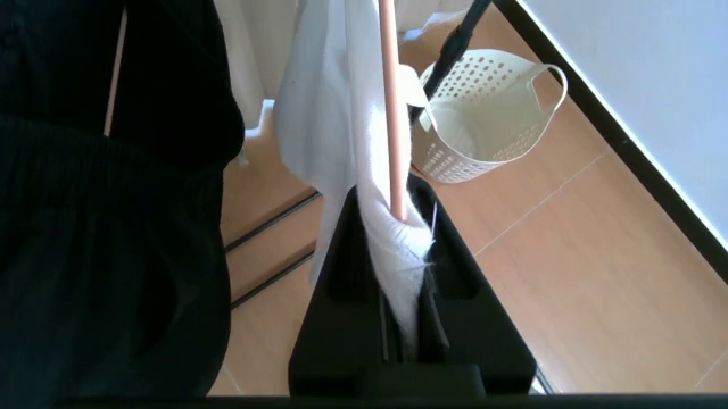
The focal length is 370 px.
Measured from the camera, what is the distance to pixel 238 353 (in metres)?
1.135

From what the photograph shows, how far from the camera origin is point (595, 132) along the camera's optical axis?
151.2 cm

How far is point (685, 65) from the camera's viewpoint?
1.121 metres

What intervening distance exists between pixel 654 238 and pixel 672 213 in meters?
0.123

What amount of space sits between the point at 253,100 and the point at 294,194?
337 mm

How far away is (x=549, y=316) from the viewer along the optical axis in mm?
1281

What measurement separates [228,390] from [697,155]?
170.8cm

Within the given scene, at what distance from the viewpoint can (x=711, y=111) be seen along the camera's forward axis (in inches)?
44.82

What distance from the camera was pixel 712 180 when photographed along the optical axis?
124.7 centimetres

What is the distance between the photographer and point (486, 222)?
135.1 centimetres

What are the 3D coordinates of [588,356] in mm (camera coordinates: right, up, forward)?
(782, -524, 1256)

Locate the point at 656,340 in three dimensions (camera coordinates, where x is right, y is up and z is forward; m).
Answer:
(1.049, -0.484, 1.295)

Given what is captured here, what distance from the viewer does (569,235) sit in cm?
137.1

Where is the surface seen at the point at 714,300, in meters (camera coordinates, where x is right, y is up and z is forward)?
(1.311, -0.359, 1.356)

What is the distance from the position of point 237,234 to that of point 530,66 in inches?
42.48

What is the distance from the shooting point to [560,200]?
4.616 feet

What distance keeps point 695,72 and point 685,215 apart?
0.556 m

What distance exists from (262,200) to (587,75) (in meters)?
1.304
